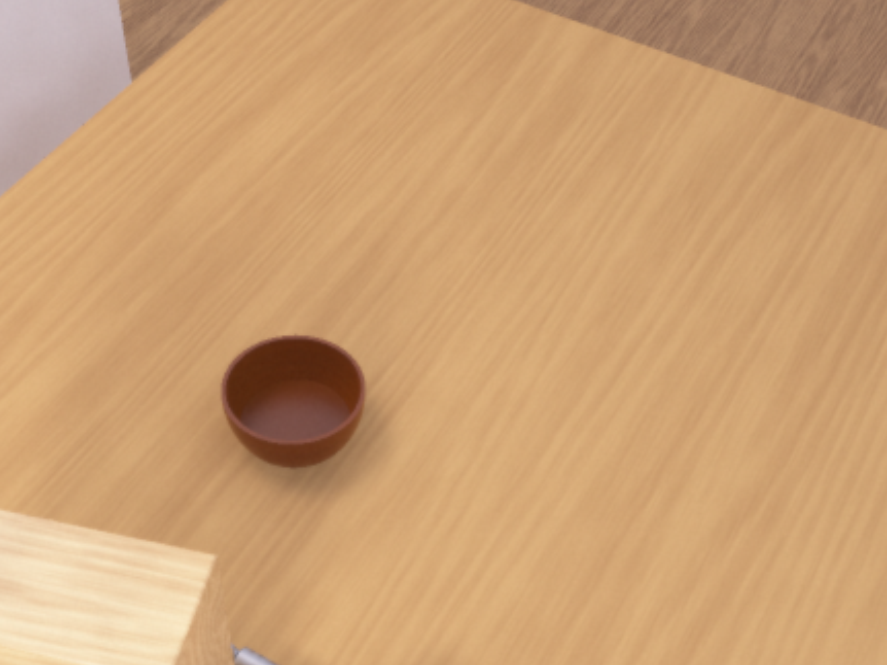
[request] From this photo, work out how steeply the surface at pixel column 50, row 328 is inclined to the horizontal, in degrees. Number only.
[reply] 0
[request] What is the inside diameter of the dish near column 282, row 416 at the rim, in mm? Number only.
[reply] 71
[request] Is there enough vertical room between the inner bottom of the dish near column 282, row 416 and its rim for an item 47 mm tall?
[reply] no
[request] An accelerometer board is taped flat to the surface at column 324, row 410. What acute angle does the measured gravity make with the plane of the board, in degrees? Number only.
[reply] 90
